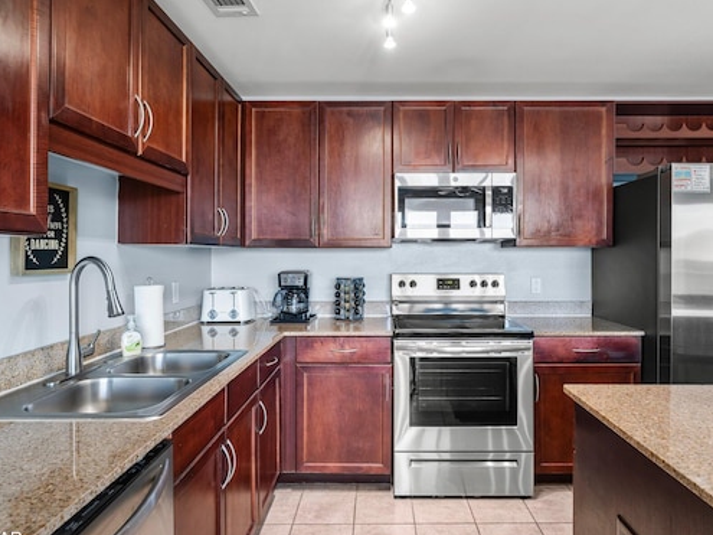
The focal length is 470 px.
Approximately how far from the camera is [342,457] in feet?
8.59

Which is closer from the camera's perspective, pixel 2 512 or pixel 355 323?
pixel 2 512

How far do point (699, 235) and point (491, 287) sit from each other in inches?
46.4

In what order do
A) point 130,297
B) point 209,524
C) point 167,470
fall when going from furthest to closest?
point 130,297
point 209,524
point 167,470

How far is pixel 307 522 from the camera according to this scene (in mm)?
2327

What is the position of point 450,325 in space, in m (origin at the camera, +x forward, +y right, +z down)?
(2.72, 0.55, 0.34)

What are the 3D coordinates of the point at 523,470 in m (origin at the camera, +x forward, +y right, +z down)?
(2.50, 0.90, 1.09)

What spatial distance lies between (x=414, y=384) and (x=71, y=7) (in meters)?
2.11

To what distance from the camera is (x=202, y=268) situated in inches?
122

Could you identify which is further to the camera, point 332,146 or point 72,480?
point 332,146

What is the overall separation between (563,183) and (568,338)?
3.09 ft

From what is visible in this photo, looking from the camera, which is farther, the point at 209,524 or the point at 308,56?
the point at 308,56

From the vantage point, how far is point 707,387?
1.42 meters

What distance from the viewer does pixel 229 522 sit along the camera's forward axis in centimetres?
174

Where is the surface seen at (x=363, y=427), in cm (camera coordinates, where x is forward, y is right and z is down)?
(261, 4, 88)

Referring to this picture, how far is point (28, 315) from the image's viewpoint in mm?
1644

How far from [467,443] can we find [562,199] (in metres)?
1.54

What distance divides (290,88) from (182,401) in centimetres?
211

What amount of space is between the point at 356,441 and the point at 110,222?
167 centimetres

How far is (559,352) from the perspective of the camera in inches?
100

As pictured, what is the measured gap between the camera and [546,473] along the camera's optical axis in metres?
2.58

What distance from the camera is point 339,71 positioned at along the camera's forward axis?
2.58 m

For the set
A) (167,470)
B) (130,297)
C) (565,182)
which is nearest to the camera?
(167,470)
